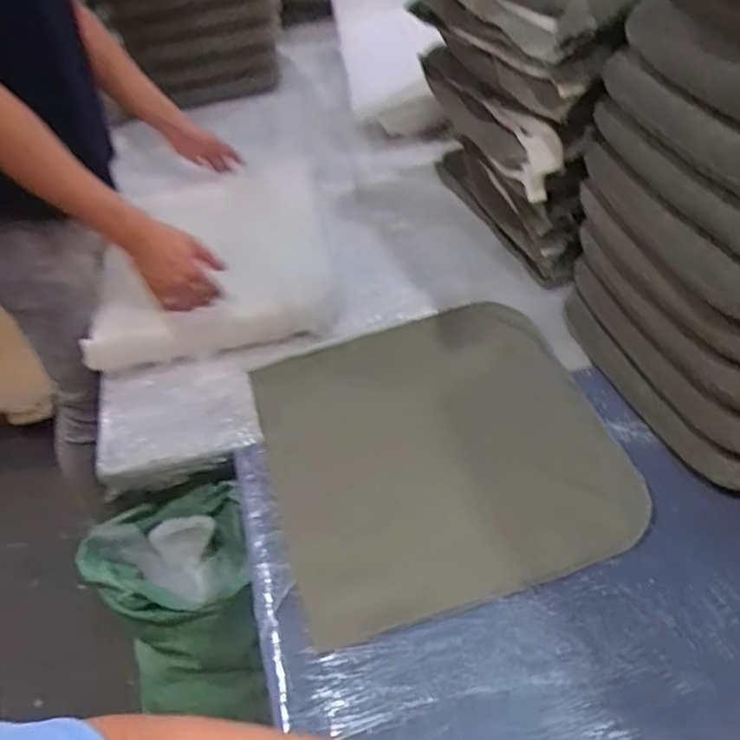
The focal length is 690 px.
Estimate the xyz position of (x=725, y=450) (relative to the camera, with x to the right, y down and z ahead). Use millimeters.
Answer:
(449, 101, 871)

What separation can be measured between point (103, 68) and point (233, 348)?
0.614 metres

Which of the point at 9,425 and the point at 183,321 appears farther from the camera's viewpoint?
the point at 9,425

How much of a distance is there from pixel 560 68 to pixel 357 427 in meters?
0.567

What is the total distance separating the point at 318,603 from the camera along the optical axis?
820 millimetres

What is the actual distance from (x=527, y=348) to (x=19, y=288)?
0.794 metres

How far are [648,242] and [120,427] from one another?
811 mm

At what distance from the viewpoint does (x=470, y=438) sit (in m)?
0.965

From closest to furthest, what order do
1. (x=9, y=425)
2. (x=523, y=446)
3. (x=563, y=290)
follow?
1. (x=523, y=446)
2. (x=563, y=290)
3. (x=9, y=425)

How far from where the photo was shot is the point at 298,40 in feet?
7.080

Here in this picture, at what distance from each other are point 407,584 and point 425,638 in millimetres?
65

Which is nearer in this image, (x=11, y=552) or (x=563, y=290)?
(x=563, y=290)

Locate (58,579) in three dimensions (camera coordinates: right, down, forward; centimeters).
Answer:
(-74.7, 50.2, 165.5)

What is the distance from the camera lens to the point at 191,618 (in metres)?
1.074

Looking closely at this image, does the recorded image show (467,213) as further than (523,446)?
Yes

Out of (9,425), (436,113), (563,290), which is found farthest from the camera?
(9,425)

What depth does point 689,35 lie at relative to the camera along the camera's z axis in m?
0.745

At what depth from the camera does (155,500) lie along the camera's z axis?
1.112 metres

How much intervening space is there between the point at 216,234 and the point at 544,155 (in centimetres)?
71.8

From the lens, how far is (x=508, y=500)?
0.882m

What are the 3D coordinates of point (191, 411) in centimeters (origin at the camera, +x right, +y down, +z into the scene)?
(-27.8, 6.4, 107.2)

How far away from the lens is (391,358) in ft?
3.639

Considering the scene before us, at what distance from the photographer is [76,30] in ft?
3.708
